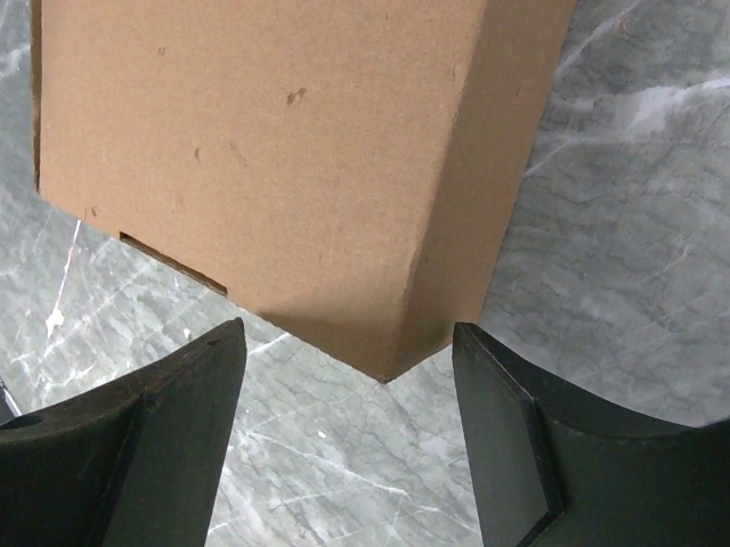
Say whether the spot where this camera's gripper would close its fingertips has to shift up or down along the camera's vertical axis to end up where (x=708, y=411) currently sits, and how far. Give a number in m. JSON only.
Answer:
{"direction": "down", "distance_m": 0.023}

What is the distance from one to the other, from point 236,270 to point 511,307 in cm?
9.3

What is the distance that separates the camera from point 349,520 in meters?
0.23

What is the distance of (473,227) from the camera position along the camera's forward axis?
0.458ft

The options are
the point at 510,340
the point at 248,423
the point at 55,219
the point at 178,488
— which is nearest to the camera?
the point at 178,488

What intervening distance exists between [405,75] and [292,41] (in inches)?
1.36

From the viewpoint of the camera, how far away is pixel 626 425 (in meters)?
0.07

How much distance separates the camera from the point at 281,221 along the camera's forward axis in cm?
13.7

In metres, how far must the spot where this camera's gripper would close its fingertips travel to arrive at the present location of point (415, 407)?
0.07

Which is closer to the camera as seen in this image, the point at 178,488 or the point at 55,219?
the point at 178,488

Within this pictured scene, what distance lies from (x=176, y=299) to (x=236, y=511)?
0.12m

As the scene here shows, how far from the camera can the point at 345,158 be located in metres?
0.12

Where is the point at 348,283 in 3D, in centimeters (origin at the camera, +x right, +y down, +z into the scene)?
(-0.4, 0.2, 12.8)

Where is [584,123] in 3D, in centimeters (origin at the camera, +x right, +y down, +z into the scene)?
(6.7, -4.6, 15.0)

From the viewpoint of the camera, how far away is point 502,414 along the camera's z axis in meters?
0.09

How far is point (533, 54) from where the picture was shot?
131 mm

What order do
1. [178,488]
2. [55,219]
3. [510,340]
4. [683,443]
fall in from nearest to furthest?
1. [683,443]
2. [178,488]
3. [510,340]
4. [55,219]

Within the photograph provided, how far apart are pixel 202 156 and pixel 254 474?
0.18 meters

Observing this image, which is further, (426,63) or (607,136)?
(607,136)

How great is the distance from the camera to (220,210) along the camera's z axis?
15.0cm

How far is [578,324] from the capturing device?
0.16 metres

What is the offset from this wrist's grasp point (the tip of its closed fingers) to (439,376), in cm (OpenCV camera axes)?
(3.4, 2.2, 4.2)

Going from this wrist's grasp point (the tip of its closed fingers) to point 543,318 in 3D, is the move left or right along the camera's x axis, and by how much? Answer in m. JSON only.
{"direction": "right", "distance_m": 0.065}

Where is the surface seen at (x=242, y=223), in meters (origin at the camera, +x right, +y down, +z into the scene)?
(-0.036, -0.015, 0.145)

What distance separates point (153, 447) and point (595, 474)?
0.07 metres

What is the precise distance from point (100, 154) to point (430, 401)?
156mm

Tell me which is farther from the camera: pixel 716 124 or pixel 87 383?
pixel 87 383
